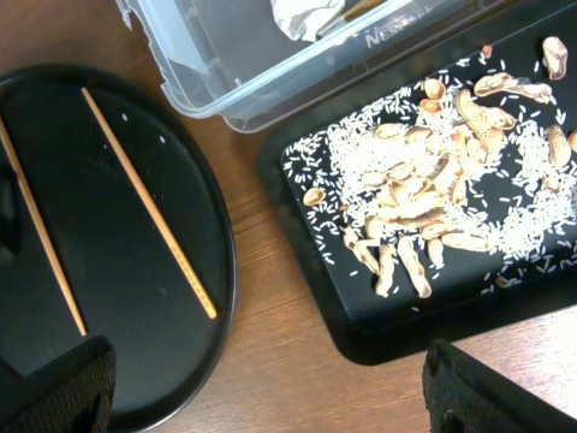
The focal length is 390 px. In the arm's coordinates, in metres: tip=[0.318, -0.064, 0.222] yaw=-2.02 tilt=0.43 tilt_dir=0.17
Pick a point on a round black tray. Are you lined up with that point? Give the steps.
Round black tray: at (138, 302)
Going straight down, the gripper lands at: (341, 236)
Offset right in the image ≈ -0.189 m
Offset up in the image ≈ -0.071 m
Image right, in the arm's axes = (cos(yaw), sin(yaw)) = (cos(-2.02), sin(-2.02)) = (-0.434, -0.901)
Image up, in the arm's axes = (-sin(yaw), cos(yaw)) = (0.901, -0.434)
Move = offset right × image right + offset up × image up = -0.189 × (-0.434, -0.901) + (-0.071) × (0.901, -0.434) = (0.018, 0.201) m
Goal = tip + move = (0.318, -0.064) + (0.018, 0.201) = (0.336, 0.137) m
Distance to move = √(0.018² + 0.201²) = 0.202 m
Lined up (within 0.02 m)? 0.202 ≥ 0.02, so no
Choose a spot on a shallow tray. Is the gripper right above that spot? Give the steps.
Shallow tray: at (381, 328)
Going straight down, the gripper lands at: (341, 236)
Offset right in the image ≈ 0.033 m
Offset up in the image ≈ -0.074 m
Image right, in the arm's axes = (cos(yaw), sin(yaw)) = (cos(-2.02), sin(-2.02)) = (-0.434, -0.901)
Image up, in the arm's axes = (-sin(yaw), cos(yaw)) = (0.901, -0.434)
Move = offset right × image right + offset up × image up = 0.033 × (-0.434, -0.901) + (-0.074) × (0.901, -0.434) = (-0.081, 0.002) m
Goal = tip + move = (0.318, -0.064) + (-0.081, 0.002) = (0.237, -0.062) m
Distance to move = √((-0.081)² + 0.002²) = 0.081 m
Lined up (within 0.02 m)? 0.081 ≥ 0.02, so no
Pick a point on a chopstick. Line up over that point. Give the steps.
Chopstick: at (191, 277)
Going straight down, the gripper lands at: (341, 236)
Offset right in the image ≈ -0.130 m
Offset up in the image ≈ -0.041 m
Image right, in the arm's axes = (cos(yaw), sin(yaw)) = (cos(-2.02), sin(-2.02)) = (-0.434, -0.901)
Image up, in the arm's axes = (-sin(yaw), cos(yaw)) = (0.901, -0.434)
Move = offset right × image right + offset up × image up = -0.130 × (-0.434, -0.901) + (-0.041) × (0.901, -0.434) = (0.019, 0.135) m
Goal = tip + move = (0.318, -0.064) + (0.019, 0.135) = (0.337, 0.071) m
Distance to move = √(0.019² + 0.135²) = 0.136 m
Lined up before moving (within 0.02 m)? 0.136 ≥ 0.02, so no
